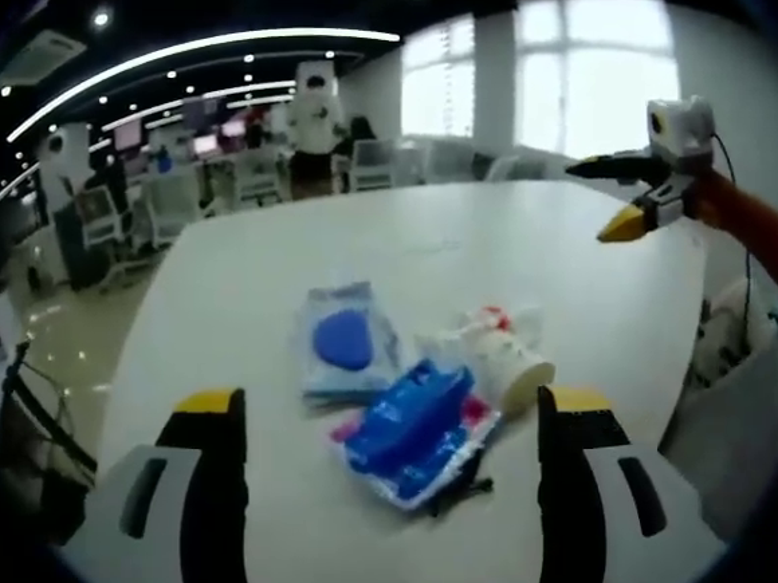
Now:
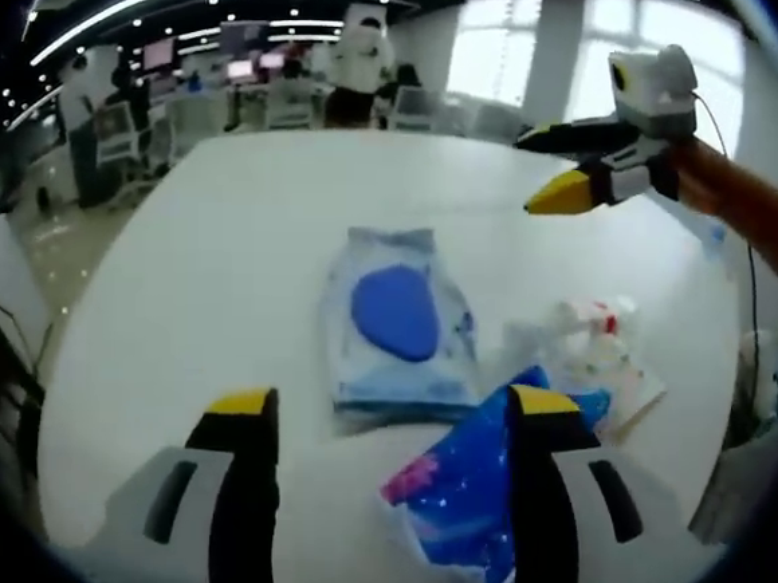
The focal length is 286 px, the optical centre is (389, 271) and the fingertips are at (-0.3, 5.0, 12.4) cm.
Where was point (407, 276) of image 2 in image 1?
[351, 316]
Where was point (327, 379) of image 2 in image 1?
[295, 388]
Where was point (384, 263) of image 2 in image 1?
[335, 309]
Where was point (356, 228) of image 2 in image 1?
[314, 289]
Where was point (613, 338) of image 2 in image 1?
[503, 332]
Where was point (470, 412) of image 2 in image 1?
[386, 393]
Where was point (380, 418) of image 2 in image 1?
[329, 402]
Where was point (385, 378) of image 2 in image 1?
[334, 380]
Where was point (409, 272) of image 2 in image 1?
[353, 313]
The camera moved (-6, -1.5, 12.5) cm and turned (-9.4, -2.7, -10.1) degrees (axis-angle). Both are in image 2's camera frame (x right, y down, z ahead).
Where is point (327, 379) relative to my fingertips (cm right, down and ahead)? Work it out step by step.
Match in image 1: (295, 388)
Lens distortion: too large to triangulate
Estimated depth: about 19.4 cm
Right of the camera: about -4.5 cm
Down from the camera: about 7.9 cm
From the fingertips = (right, down, depth) - fingertips = (-4.5, 7.9, 19.4) - (-0.3, 5.0, 12.4) = (-4.2, 2.9, 7.0) cm
Between the fingers? no
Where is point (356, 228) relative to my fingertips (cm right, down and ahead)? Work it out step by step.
Match in image 1: (314, 289)
Lens distortion: too large to triangulate
Estimated depth: about 32.5 cm
Right of the camera: about -3.9 cm
Down from the camera: about -4.9 cm
From the fingertips = (right, down, depth) - fingertips = (-3.9, -4.9, 32.5) - (-0.3, 5.0, 12.4) = (-3.6, -9.9, 20.1) cm
Between the fingers? no
